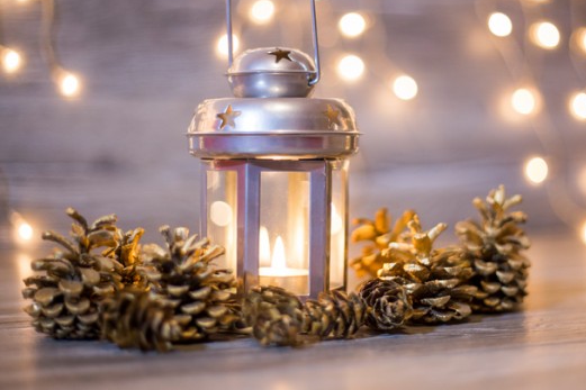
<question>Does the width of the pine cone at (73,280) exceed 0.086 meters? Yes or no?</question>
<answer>no</answer>
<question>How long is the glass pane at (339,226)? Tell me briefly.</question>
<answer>From one end to the other, the glass pane at (339,226) is roughly 0.075 meters.</answer>
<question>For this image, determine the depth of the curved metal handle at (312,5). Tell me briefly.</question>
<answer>The camera sees the curved metal handle at (312,5) at a depth of 0.804 meters.</answer>
